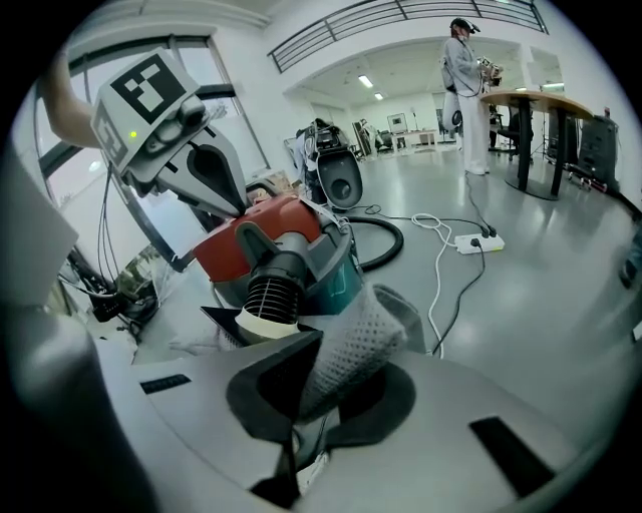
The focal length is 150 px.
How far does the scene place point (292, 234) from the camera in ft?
0.64

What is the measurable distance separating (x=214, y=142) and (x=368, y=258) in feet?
2.10

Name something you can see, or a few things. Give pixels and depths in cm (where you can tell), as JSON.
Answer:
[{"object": "black hose", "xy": [401, 239], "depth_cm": 63.8}, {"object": "black ribbed collar", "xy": [269, 290], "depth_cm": 13.3}, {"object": "white power strip", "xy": [489, 244]}, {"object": "grey floor", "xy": [562, 311]}]

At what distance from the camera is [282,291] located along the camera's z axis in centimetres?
14.0

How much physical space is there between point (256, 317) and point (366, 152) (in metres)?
5.86

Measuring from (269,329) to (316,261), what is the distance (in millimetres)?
118

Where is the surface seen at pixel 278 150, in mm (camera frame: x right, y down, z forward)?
(-968, -2242, 2718)

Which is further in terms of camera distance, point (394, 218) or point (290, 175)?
point (290, 175)

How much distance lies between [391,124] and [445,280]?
377.2cm

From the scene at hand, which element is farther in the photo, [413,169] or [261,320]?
[413,169]

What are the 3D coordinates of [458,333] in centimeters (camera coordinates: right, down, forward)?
(36.6, 20.6, 30.9)

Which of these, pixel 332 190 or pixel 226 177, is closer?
pixel 226 177

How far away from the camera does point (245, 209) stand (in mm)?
169

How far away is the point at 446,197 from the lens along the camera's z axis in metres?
0.82

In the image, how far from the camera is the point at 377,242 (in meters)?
0.72

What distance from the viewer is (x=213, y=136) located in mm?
118

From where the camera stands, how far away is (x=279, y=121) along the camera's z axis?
2.49 metres

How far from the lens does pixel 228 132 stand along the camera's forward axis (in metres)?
2.03
